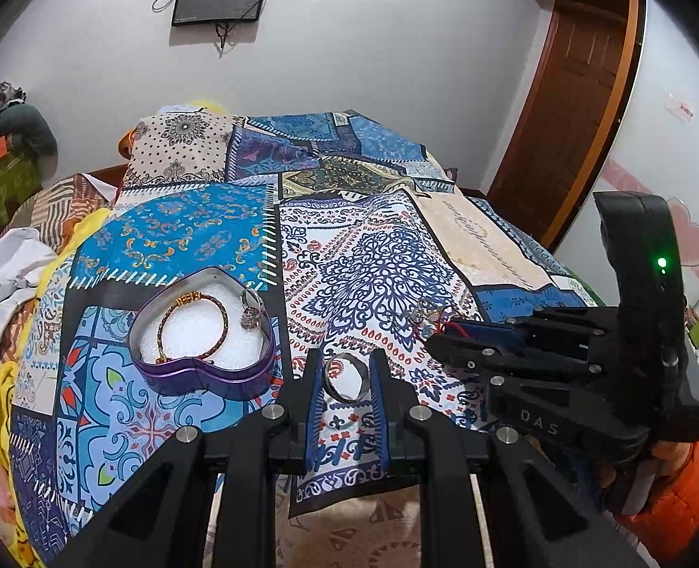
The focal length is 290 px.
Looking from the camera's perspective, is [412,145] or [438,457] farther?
[412,145]

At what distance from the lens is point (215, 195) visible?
0.362 m

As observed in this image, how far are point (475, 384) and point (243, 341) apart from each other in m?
0.151

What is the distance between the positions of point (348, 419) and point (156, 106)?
1.547 meters

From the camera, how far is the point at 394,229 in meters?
0.276

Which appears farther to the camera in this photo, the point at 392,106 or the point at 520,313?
the point at 392,106

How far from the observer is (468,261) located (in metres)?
0.275

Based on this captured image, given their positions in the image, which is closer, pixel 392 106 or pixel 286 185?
pixel 286 185

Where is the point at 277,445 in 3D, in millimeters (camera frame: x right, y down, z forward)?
(-20, 45, 69)

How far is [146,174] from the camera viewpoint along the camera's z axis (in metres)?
0.426

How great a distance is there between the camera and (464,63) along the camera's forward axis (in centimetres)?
129.0

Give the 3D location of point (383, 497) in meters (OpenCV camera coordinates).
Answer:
(0.016, 0.098, 0.103)

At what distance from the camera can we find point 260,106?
1191 mm

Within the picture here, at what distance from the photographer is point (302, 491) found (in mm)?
109

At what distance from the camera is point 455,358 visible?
0.157m

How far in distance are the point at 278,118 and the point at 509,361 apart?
84.6 centimetres

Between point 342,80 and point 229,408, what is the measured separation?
156.9 centimetres

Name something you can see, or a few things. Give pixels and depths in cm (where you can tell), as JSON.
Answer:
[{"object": "orange sleeve", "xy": [672, 507]}, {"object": "patchwork bedspread", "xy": [385, 266], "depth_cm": 23.1}, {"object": "wooden door", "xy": [570, 104]}, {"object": "brown-gold bracelet", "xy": [195, 326]}, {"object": "purple heart-shaped tin", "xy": [199, 382], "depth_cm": 15.7}, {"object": "silver ring", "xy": [360, 382]}]
